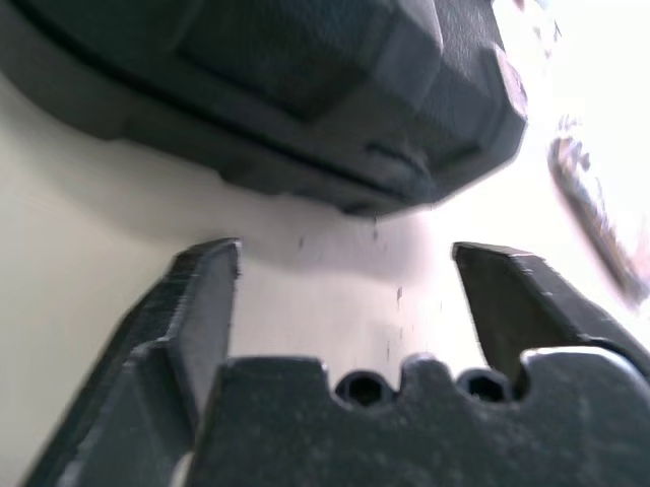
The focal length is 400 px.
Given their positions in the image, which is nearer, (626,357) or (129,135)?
(626,357)

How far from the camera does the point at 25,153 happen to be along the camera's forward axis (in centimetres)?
7.8

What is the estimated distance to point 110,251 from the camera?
84 millimetres

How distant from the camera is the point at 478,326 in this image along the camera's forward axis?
0.316 ft

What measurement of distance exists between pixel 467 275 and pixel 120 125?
0.086 metres

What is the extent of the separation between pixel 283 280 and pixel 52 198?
0.189 feet

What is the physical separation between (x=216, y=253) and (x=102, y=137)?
0.036 metres

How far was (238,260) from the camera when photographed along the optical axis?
96mm

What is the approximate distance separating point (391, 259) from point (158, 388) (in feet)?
0.335

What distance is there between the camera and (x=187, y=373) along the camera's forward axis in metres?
0.063

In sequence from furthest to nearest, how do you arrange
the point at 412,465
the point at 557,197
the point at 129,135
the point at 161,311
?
the point at 557,197 > the point at 129,135 > the point at 161,311 > the point at 412,465

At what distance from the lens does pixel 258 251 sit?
0.356ft

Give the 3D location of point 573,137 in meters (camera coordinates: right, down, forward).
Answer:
(0.204, -0.085, 0.321)

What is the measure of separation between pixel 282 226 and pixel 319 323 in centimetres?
3.0

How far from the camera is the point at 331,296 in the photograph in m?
0.123

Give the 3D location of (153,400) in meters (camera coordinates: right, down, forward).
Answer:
(-0.025, 0.023, 0.059)

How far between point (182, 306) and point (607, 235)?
1.160 ft

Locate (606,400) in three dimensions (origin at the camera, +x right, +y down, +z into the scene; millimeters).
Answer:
(36, 20, 50)

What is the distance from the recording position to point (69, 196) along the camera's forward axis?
82 mm

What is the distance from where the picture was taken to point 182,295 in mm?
68

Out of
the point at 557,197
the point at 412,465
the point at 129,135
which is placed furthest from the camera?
the point at 557,197

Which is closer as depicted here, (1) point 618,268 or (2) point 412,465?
(2) point 412,465

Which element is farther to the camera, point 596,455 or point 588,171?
point 588,171
